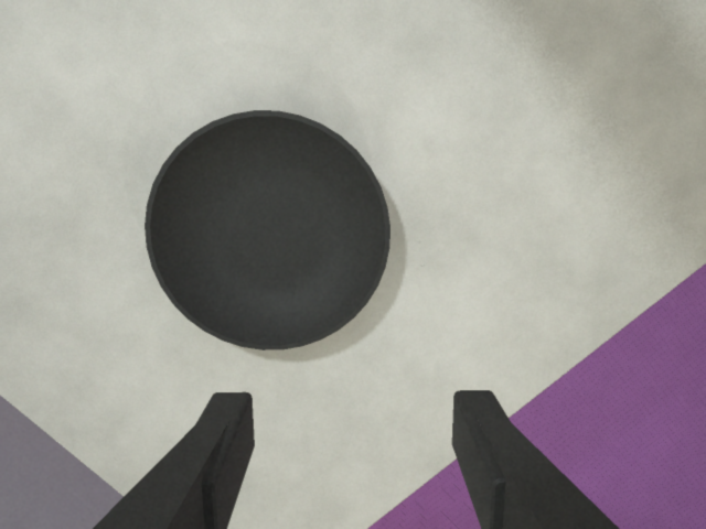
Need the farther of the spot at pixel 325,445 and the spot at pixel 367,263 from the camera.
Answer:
the spot at pixel 325,445
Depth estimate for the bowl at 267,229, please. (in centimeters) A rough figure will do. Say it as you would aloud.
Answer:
thirty centimetres
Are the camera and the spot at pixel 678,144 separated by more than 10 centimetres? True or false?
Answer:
true
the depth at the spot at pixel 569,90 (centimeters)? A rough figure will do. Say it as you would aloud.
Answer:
thirty centimetres
